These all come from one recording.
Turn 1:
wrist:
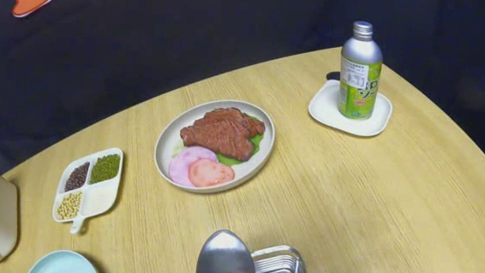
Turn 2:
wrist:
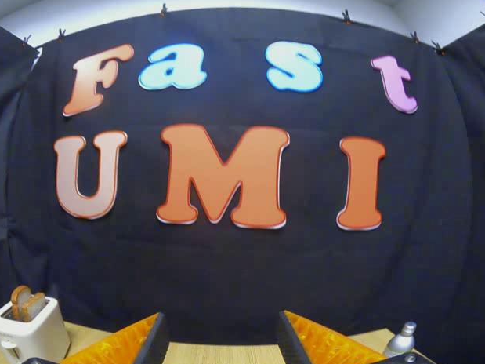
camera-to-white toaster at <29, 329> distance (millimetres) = 278
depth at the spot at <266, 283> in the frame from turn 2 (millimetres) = 676
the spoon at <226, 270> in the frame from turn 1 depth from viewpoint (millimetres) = 134
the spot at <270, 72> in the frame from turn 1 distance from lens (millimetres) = 620
